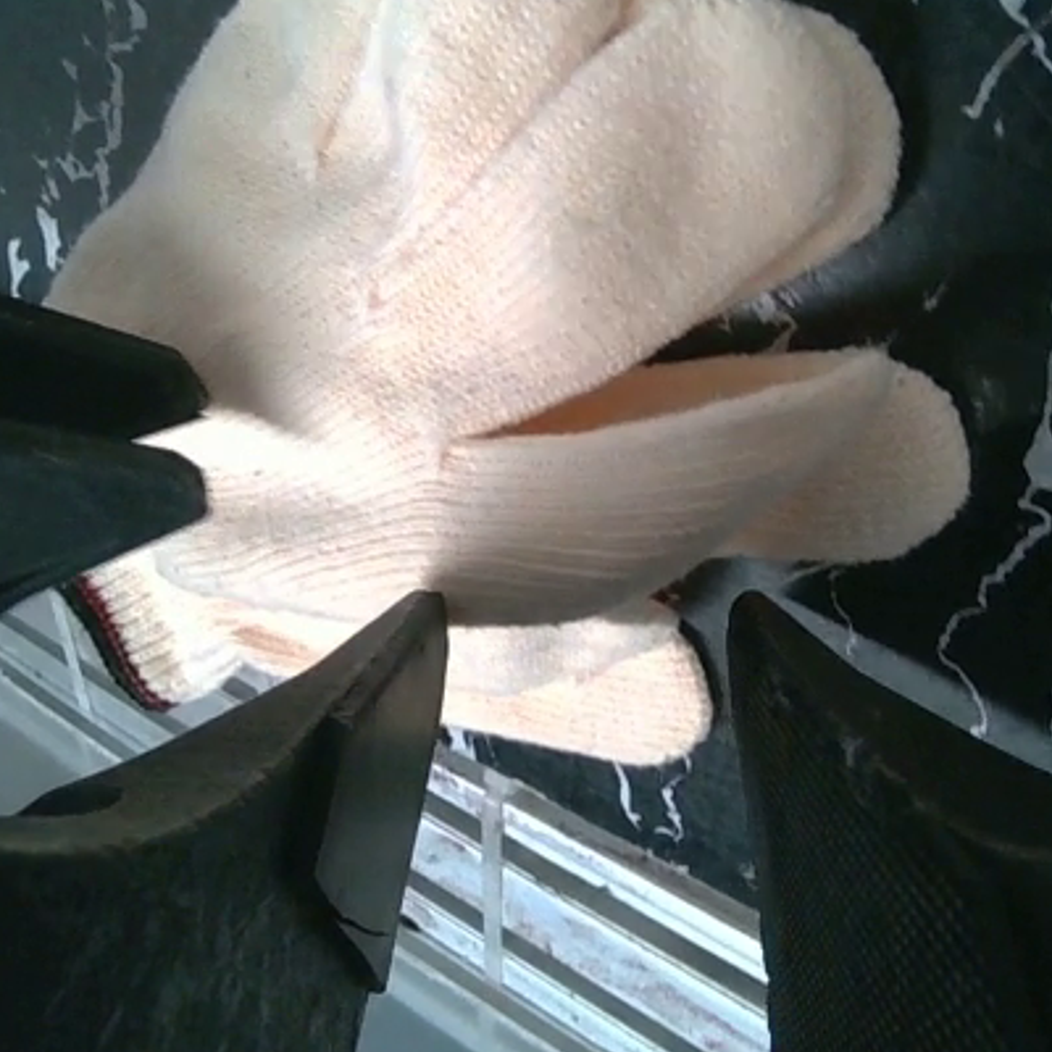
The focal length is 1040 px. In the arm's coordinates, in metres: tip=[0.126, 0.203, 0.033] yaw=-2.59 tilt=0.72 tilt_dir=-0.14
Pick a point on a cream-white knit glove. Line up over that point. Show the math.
Cream-white knit glove: at (482, 148)
Where the gripper would land: (586, 612)
Gap right in the image ≈ -0.016 m
Gap up in the image ≈ 0.063 m
Image right, in the arm's axes = (cos(yaw), sin(yaw)) = (cos(-2.59), sin(-2.59)) = (-0.852, -0.524)
Image up, in the arm's axes = (-sin(yaw), cos(yaw)) = (0.524, -0.852)
Move = gap right · image right + gap up · image up = -0.016 · (-0.852, -0.524) + 0.063 · (0.524, -0.852) = (0.047, -0.045) m
Goal = tip + move = (0.126, 0.203) + (0.047, -0.045) = (0.173, 0.158) m
Distance to move = √(0.047² + (-0.045)²) = 0.065 m
Already lined up (within 0.02 m)? 0.065 ≥ 0.02, so no
